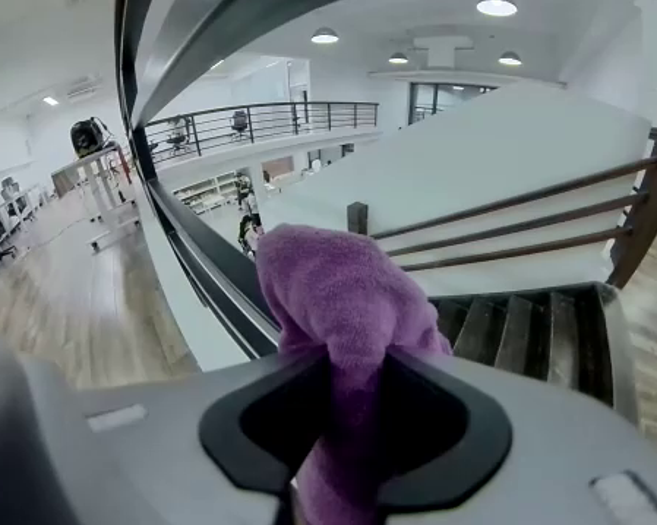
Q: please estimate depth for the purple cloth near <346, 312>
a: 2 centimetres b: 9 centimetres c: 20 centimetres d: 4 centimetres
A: b
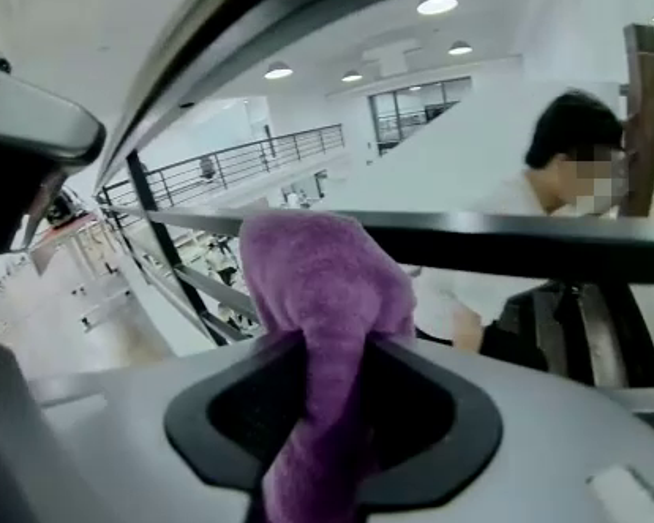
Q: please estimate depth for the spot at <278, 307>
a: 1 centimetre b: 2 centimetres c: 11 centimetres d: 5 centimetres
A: c
